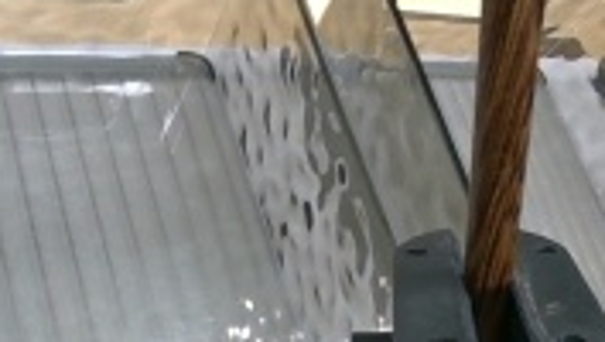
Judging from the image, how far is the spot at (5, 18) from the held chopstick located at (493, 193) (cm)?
23.5 cm or so.
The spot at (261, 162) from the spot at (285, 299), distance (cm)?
~5.2 cm
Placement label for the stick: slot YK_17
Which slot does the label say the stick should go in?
Slot YK_17
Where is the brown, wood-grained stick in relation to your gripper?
The brown stick is between the dark jaws of the gripper.
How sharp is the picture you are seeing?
Somewhat blurry and low-resolution
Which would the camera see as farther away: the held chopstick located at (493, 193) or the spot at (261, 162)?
Farther: the spot at (261, 162)
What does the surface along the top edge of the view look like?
Light brown, like wood
